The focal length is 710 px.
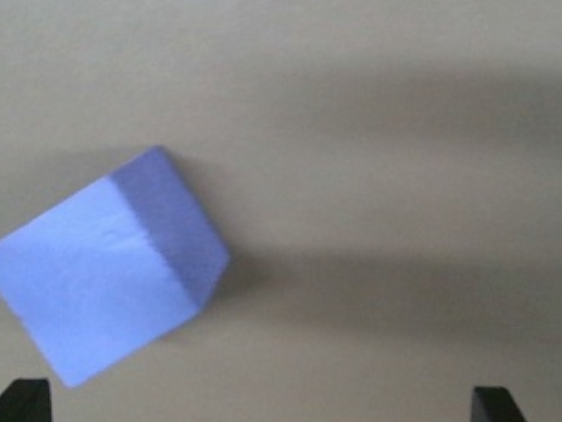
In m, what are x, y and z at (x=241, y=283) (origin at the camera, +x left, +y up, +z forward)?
(0.017, -0.031, 0.313)

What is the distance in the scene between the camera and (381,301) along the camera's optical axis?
309mm

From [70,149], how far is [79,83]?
0.094ft

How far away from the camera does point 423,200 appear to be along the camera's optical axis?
0.296m

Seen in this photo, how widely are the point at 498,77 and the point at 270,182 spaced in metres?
0.102

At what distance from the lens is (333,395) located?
323mm

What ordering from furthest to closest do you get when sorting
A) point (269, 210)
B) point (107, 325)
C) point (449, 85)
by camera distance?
point (269, 210)
point (449, 85)
point (107, 325)

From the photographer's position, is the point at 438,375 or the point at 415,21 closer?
the point at 415,21

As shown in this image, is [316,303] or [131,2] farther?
[316,303]

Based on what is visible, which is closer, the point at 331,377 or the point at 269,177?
the point at 269,177

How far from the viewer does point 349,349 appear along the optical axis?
0.316 metres

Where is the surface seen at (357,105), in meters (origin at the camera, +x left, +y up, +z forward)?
(-0.031, 0.043, 0.288)

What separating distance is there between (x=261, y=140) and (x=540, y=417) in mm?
173

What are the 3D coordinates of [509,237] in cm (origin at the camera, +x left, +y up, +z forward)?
(-9.6, -1.1, 29.6)

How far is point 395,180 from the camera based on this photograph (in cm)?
29.5

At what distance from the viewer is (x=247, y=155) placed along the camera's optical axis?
0.977 ft

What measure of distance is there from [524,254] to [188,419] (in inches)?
6.56

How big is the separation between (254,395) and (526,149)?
160mm

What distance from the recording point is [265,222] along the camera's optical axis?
12.00 inches

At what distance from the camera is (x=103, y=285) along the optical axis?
0.257m

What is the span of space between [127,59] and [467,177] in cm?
14.8

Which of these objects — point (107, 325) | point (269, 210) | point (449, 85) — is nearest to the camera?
point (107, 325)

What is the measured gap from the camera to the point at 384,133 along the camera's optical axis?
0.290 m
